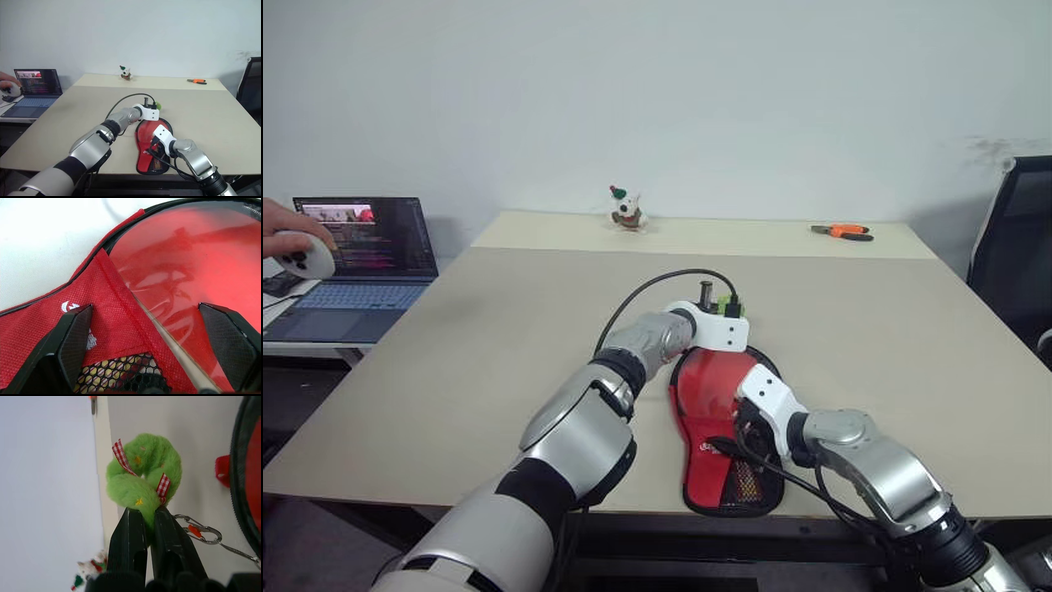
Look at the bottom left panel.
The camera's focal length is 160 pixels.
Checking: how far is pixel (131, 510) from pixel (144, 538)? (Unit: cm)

1.8cm

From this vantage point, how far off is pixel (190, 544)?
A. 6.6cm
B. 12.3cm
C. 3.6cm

A

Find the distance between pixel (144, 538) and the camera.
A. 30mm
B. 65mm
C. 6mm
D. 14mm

B

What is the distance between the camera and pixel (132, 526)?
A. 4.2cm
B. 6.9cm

B

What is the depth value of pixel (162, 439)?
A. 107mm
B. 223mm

A

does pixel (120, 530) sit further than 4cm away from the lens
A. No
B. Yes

B

